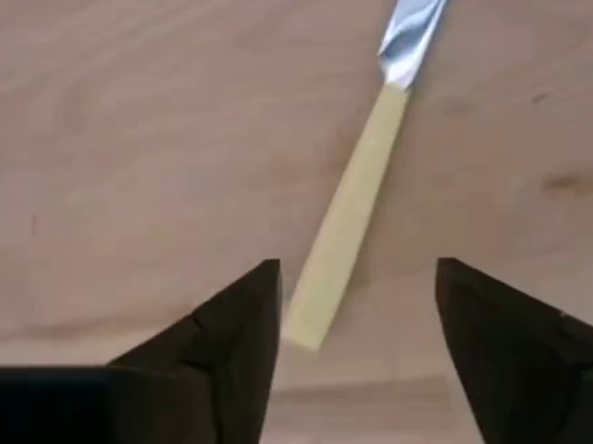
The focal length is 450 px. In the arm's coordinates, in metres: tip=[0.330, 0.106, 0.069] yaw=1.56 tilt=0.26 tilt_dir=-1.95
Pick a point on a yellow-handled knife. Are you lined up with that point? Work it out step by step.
Yellow-handled knife: at (350, 212)
Spot straight below the gripper: (386, 198)
Offset right in the image ≈ -0.014 m
Offset up in the image ≈ -0.004 m
Image right, in the arm's axes = (cos(yaw), sin(yaw)) = (cos(1.56), sin(1.56)) = (0.011, 1.000)
Image up, in the arm's axes = (-sin(yaw), cos(yaw)) = (-1.000, 0.011)
Move = offset right × image right + offset up × image up = -0.014 × (0.011, 1.000) + (-0.004) × (-1.000, 0.011) = (0.004, -0.014) m
New position = tip + move = (0.330, 0.106) + (0.004, -0.014) = (0.334, 0.092) m
Length of the move = √(0.004² + (-0.014)²) = 0.015 m
Lined up (within 0.02 m)? 0.015 < 0.02, so yes
